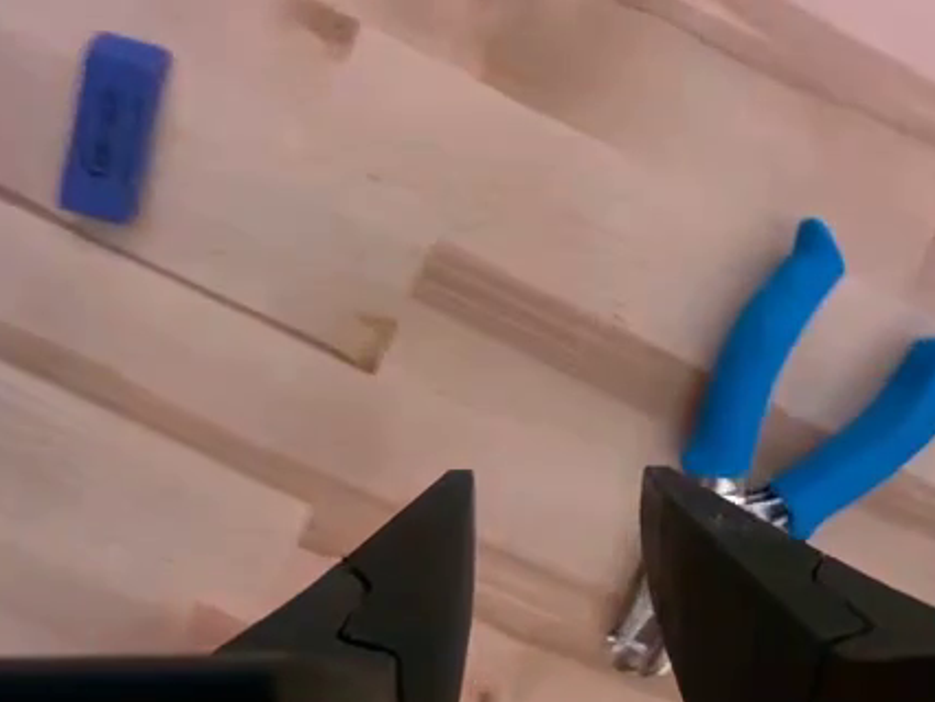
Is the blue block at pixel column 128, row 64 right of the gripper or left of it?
left
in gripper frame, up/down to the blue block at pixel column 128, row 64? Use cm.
up 6.9
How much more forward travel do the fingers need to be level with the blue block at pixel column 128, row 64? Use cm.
11.6
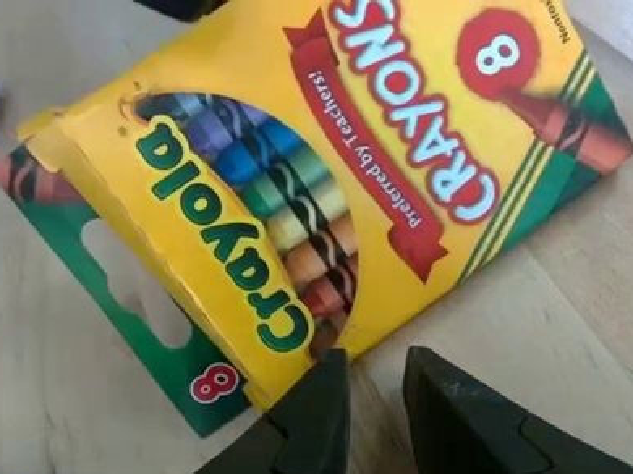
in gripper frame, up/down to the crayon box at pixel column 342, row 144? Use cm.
up 4.5
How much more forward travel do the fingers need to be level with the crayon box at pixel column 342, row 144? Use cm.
1.2
